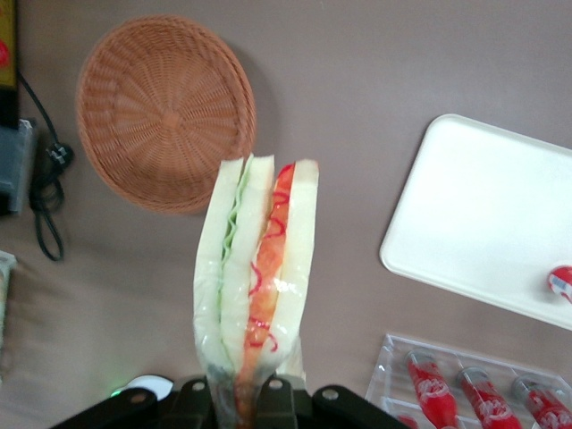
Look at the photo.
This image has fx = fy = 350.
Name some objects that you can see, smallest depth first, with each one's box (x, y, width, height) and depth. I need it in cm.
1. red soda bottle: [406, 349, 52, 80]; 51.8 cm
2. red soda bottle: [458, 367, 63, 62]; 53.3 cm
3. white tray: [380, 114, 192, 216]; 54.8 cm
4. brown wicker basket: [77, 15, 179, 198]; 55.7 cm
5. red soda bottle: [512, 374, 60, 55]; 56.3 cm
6. black power cable: [18, 72, 56, 189]; 62.8 cm
7. clear plastic tray: [366, 334, 206, 95]; 63.8 cm

